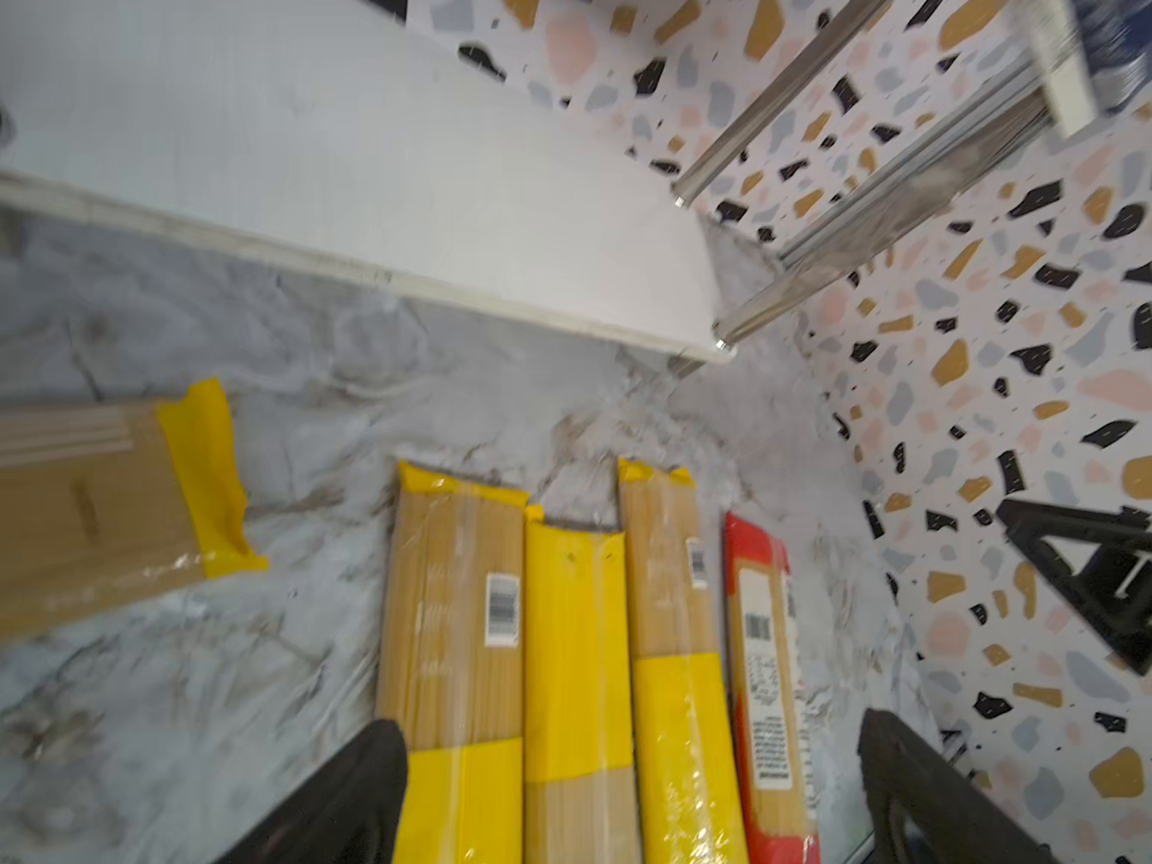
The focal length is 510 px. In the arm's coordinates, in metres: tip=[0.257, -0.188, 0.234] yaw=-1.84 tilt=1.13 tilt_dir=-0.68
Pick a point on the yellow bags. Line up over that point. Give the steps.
Yellow bags: at (572, 689)
Spot straight below the gripper: (329, 763)
Gap right in the picture: about 0.116 m
Gap up in the picture: about 0.035 m
Picture right, in the arm's axes = (cos(yaw), sin(yaw)) = (cos(-1.84), sin(-1.84)) = (-0.266, -0.964)
Picture up, in the arm's axes = (-sin(yaw), cos(yaw)) = (0.964, -0.266)
Move = gap right * picture right + gap up * picture up = 0.116 * (-0.266, -0.964) + 0.035 * (0.964, -0.266) = (0.003, -0.121) m
Target = tip + move = (0.257, -0.188) + (0.003, -0.121) = (0.260, -0.309) m
Distance to move = sqrt(0.003^2 + (-0.121)^2) = 0.121 m
Lined up to begin with (within 0.02 m)? 0.121 >= 0.02, so no
